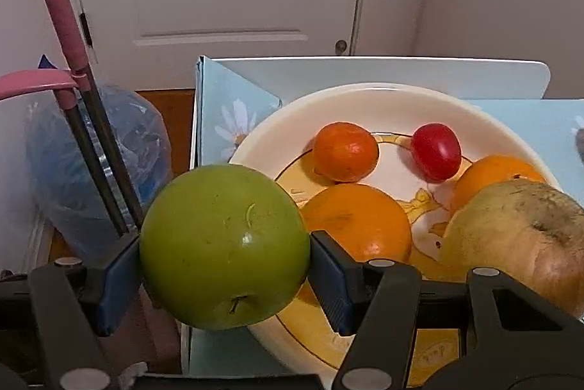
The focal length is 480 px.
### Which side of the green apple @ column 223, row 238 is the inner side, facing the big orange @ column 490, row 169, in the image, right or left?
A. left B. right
B.

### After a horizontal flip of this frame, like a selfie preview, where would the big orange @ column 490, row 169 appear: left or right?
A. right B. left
B.

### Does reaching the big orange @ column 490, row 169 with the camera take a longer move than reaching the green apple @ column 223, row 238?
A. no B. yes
B.

